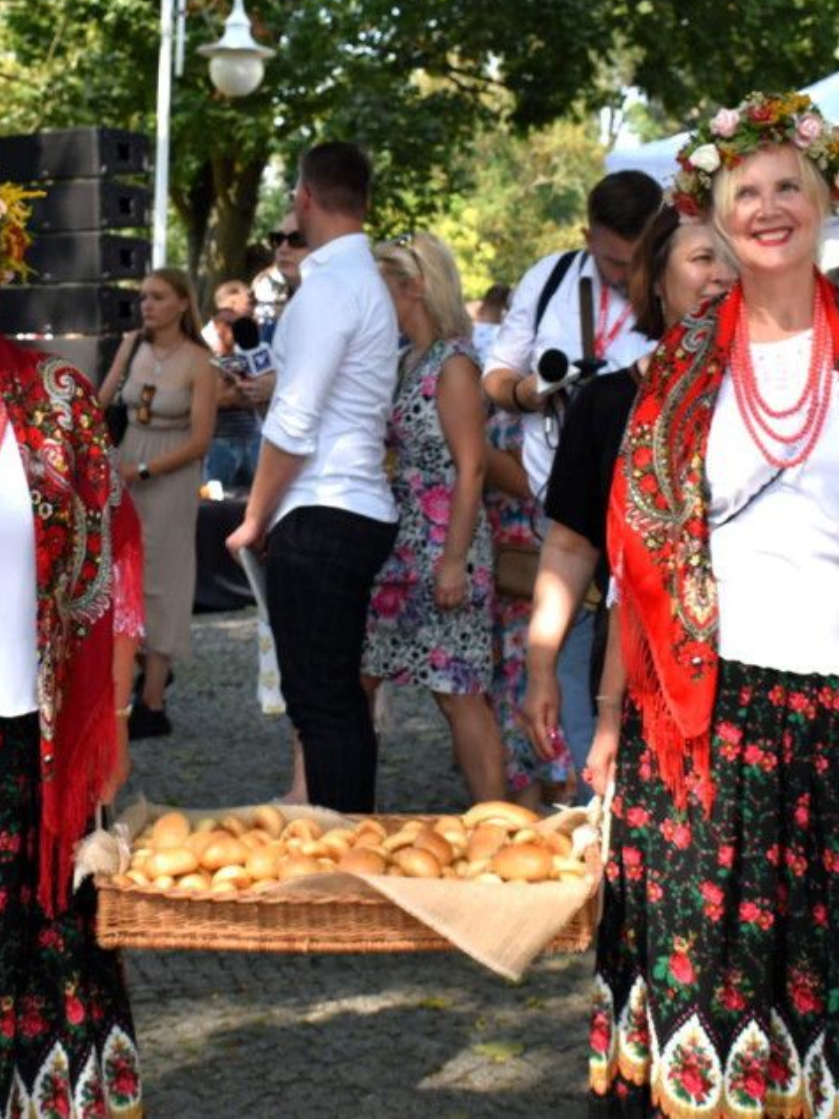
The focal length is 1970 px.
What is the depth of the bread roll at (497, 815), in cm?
424.6
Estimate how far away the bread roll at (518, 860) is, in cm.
384.6
